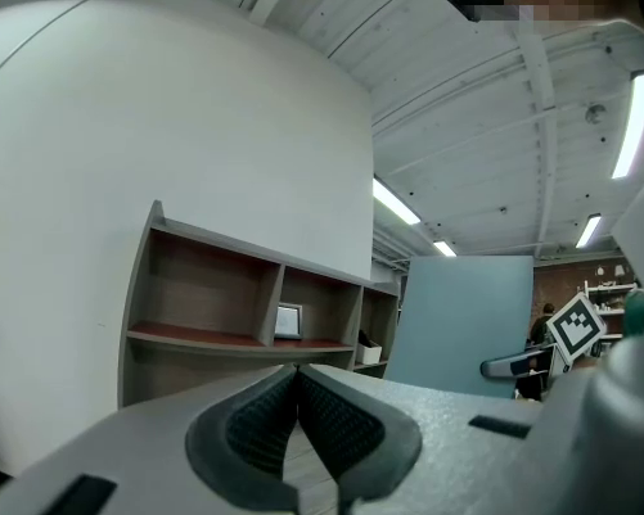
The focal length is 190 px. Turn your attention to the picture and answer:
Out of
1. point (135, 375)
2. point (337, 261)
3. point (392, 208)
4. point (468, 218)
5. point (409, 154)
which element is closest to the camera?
point (135, 375)

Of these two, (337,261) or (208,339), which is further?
(337,261)

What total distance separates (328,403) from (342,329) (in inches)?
23.54

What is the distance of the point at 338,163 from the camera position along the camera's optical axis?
877 mm

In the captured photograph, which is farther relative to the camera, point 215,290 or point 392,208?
point 392,208

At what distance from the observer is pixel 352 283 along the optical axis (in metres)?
0.62

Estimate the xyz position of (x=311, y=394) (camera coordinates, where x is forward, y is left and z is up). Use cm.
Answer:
(8.9, 0.3, -7.3)

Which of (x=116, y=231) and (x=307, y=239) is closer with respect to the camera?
(x=116, y=231)

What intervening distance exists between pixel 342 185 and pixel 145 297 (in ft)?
2.78

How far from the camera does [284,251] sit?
0.62 m

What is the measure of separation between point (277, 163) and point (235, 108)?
10.27 inches

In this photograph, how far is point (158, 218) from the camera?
1.063 ft

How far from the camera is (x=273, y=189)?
24.57 inches

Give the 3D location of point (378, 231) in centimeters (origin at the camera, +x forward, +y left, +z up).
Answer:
(357.3, -104.2, 47.6)

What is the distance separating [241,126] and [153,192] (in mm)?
376

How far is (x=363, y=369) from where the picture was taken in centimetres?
78.5

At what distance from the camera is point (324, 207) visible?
30.43 inches

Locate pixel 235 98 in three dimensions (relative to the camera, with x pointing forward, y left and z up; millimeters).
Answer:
(566, 293, 601)

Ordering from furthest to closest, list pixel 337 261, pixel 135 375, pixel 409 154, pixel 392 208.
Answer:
1. pixel 392 208
2. pixel 409 154
3. pixel 337 261
4. pixel 135 375

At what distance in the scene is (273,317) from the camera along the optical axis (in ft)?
1.41

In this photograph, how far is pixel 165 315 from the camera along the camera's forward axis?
36.3 centimetres

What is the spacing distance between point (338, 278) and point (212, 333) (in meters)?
0.39

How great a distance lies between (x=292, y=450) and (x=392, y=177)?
2.65m
